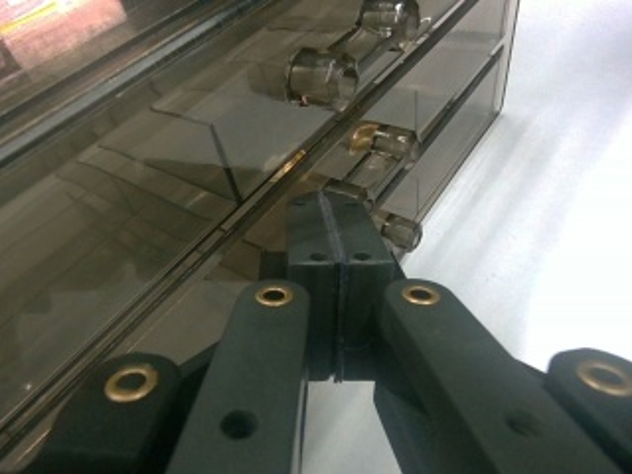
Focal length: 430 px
Say which is more distant from the camera: the point at (413, 273) or the point at (399, 32). -> The point at (413, 273).
The point at (563, 52) closer than the point at (494, 60)? -> No.
More than 9.9 inches between the camera and the point at (573, 320)? -> No.
